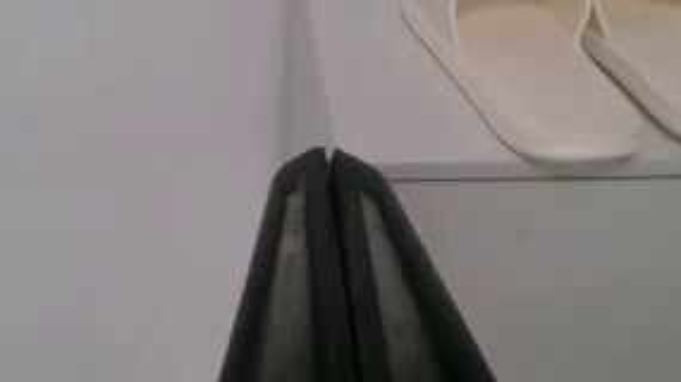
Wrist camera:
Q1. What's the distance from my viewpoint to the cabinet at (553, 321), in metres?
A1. 0.381

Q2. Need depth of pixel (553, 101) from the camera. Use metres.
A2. 0.333

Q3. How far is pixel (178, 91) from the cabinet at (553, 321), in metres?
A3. 0.307

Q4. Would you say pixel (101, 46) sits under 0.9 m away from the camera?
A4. yep

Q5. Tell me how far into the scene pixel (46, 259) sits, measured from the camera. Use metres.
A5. 0.622

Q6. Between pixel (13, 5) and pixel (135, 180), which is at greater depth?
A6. pixel (135, 180)

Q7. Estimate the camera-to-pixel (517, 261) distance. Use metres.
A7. 0.349

